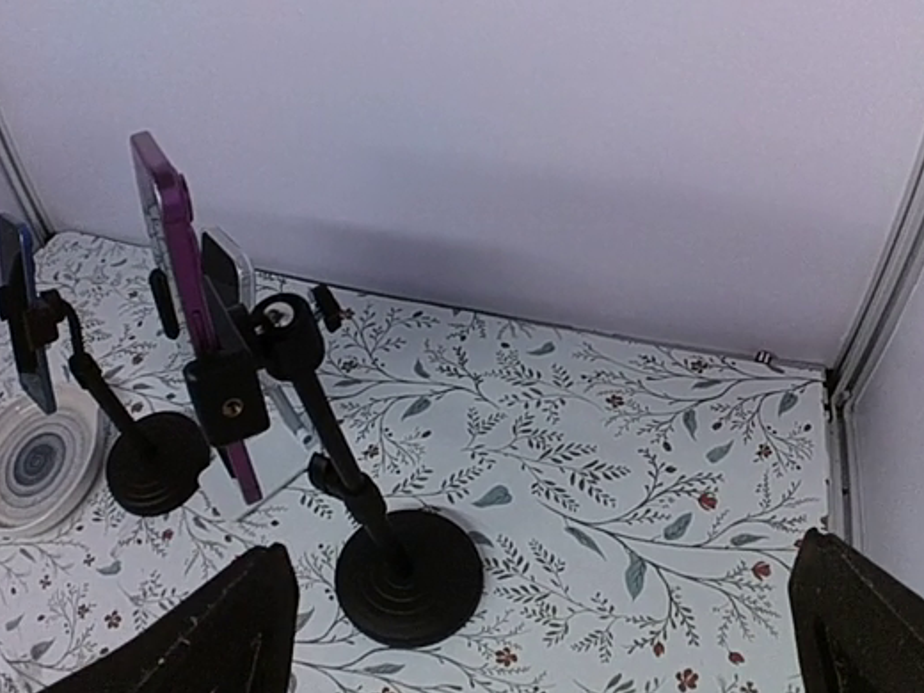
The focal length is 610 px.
1. In the direction the fingers point, how far is the stand at pixel (411, 569) ahead of the jaws? Give it in metres.
0.206
2. left/right distance from the fingertips to the stand at pixel (411, 569)
Give it in metres.
left: 0.088
3. Tell me how much farther the gripper must advance to line up with the phone at pixel (16, 240). Give it in metres.
0.226
4. Do you need to move left to be aligned with the phone at pixel (16, 240)?
yes
